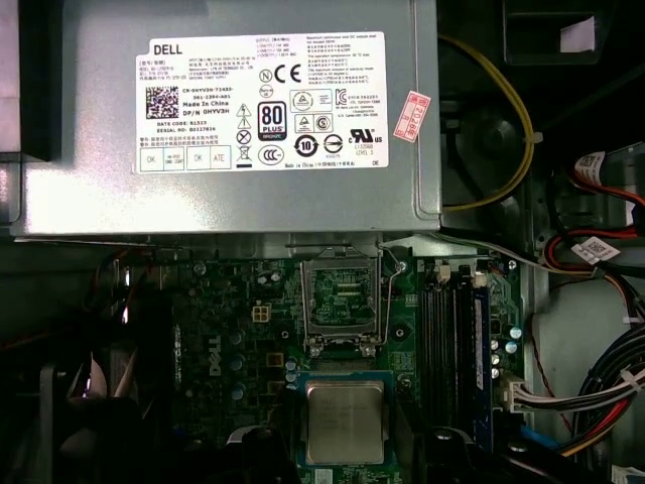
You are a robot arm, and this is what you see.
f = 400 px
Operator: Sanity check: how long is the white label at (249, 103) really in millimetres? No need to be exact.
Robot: 77
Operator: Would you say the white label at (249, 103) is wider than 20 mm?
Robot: yes
